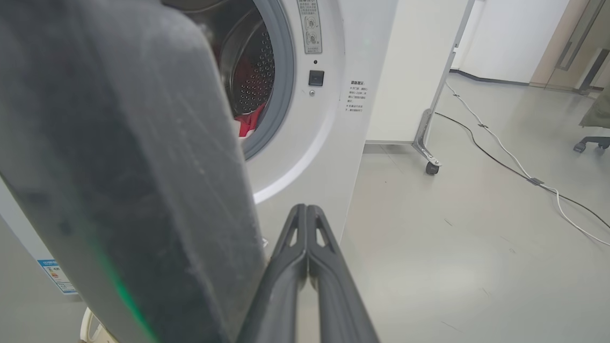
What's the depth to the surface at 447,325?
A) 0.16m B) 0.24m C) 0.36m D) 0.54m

D) 0.54m

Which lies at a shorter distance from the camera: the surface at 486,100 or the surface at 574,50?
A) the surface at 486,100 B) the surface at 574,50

A) the surface at 486,100

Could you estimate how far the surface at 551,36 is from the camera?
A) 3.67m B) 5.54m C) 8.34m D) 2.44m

D) 2.44m

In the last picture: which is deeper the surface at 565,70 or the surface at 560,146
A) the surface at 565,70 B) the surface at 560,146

A) the surface at 565,70

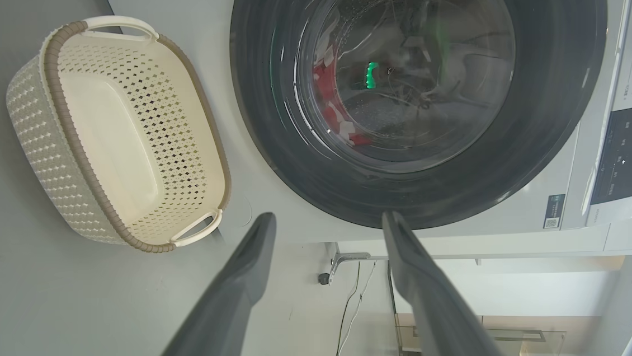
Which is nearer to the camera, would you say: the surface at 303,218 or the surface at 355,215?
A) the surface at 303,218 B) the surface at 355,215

B) the surface at 355,215

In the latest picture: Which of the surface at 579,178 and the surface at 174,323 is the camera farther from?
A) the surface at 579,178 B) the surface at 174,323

B) the surface at 174,323

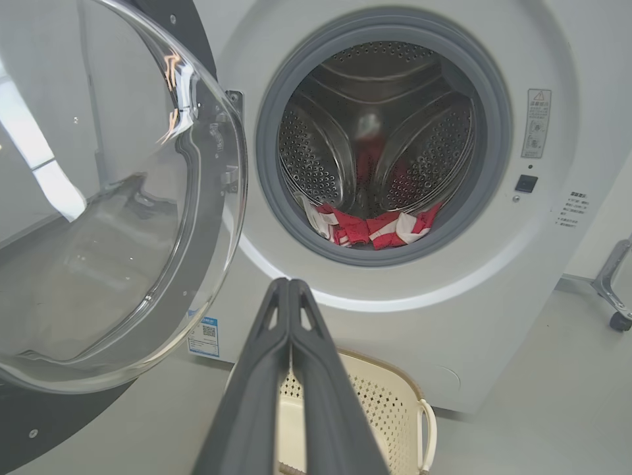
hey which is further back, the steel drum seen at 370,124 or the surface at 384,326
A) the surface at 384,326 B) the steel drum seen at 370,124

B) the steel drum seen at 370,124

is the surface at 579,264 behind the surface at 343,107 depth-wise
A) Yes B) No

A) Yes

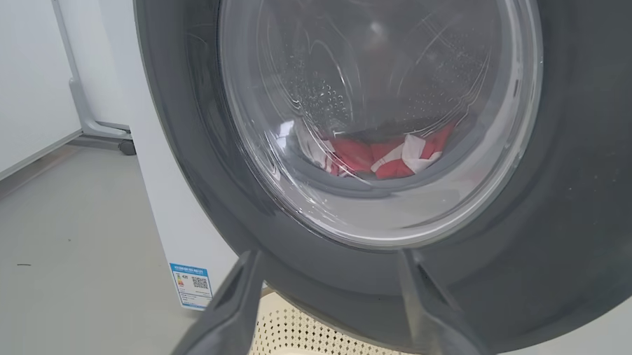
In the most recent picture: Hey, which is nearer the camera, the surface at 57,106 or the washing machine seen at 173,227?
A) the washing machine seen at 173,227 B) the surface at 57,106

A) the washing machine seen at 173,227

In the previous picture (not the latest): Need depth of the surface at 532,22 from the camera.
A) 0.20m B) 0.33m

B) 0.33m

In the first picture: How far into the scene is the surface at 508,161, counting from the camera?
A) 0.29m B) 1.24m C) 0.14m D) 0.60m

B) 1.24m

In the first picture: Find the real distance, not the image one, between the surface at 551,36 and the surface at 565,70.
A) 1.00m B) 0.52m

B) 0.52m

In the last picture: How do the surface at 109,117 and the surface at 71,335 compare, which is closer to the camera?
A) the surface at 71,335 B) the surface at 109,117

A) the surface at 71,335

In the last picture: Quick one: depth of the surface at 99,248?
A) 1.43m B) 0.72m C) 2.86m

B) 0.72m

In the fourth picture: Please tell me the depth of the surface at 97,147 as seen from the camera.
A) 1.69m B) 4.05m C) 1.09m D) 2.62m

C) 1.09m

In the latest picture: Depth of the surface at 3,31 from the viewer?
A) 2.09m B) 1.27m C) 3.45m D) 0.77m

D) 0.77m

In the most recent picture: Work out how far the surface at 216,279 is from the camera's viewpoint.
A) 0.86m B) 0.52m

B) 0.52m

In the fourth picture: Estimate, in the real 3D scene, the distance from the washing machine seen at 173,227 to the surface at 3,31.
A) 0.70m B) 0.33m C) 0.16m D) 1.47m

A) 0.70m

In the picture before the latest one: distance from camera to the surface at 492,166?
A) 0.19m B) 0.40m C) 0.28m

B) 0.40m

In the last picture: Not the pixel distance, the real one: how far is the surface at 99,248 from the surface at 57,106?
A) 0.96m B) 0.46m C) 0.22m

B) 0.46m

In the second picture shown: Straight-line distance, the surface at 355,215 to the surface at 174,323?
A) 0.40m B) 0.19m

A) 0.40m

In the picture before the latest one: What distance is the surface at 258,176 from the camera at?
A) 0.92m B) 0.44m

B) 0.44m

